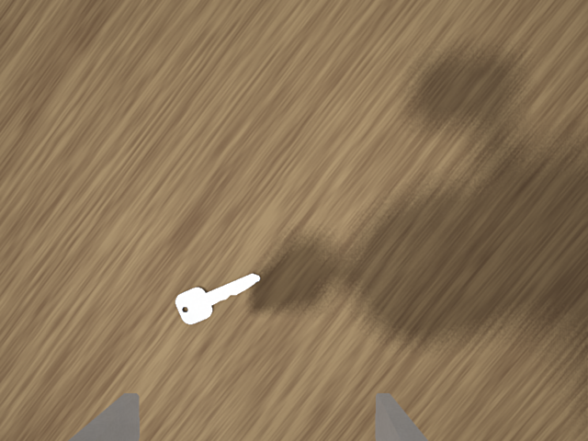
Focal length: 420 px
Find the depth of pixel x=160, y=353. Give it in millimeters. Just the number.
250

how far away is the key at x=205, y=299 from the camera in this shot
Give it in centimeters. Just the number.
24.4

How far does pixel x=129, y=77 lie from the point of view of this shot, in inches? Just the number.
9.7

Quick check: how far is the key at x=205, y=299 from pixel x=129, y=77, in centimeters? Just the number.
13.9

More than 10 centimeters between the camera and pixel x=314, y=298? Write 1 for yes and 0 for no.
1

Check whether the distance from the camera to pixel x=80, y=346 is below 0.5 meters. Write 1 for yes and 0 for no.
1

